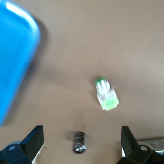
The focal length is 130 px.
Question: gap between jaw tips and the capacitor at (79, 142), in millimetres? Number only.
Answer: 135

